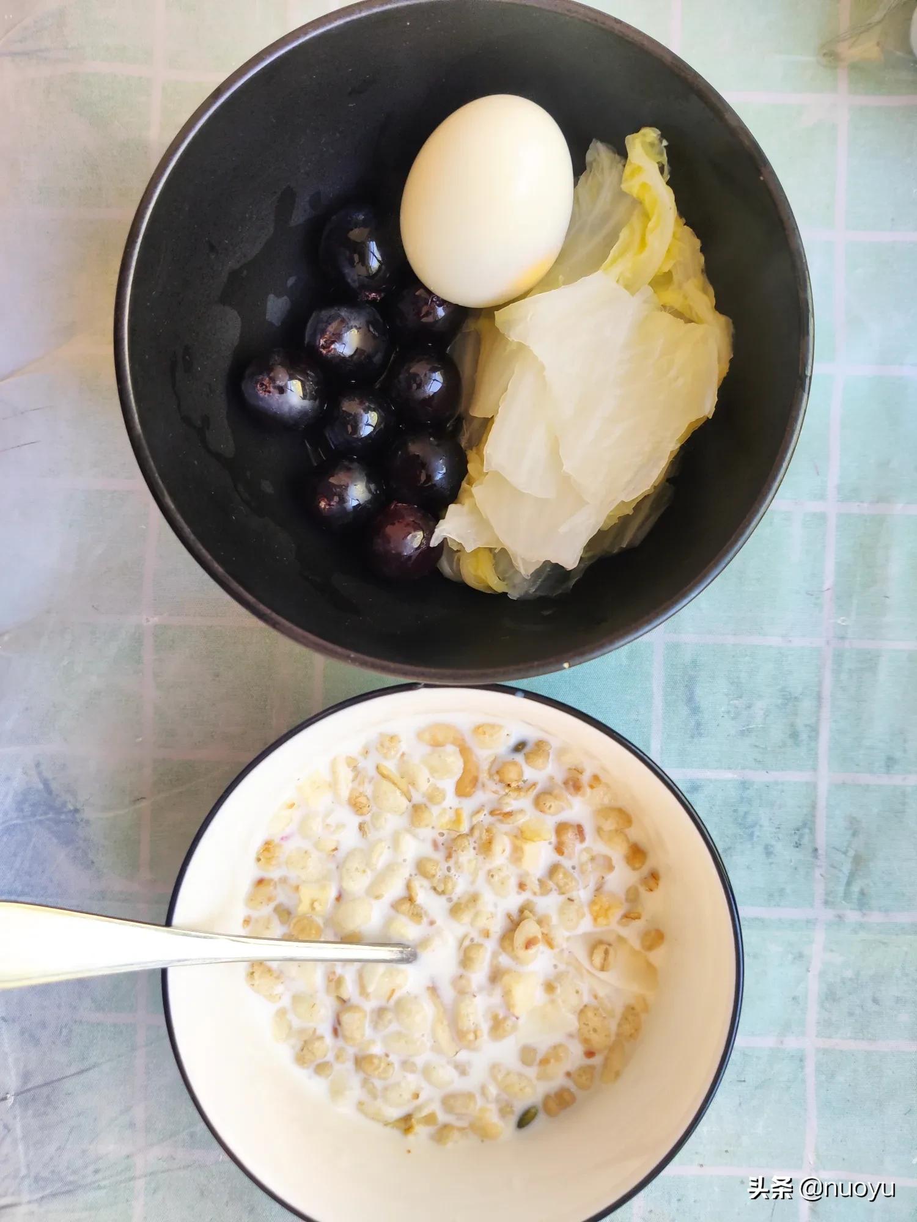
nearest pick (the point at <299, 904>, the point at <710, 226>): The point at <710, 226>.
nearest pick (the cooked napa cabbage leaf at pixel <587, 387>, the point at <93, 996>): The cooked napa cabbage leaf at pixel <587, 387>.
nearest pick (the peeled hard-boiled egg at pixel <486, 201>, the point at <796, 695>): The peeled hard-boiled egg at pixel <486, 201>.
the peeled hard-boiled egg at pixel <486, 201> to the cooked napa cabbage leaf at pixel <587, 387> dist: 5.2 cm.
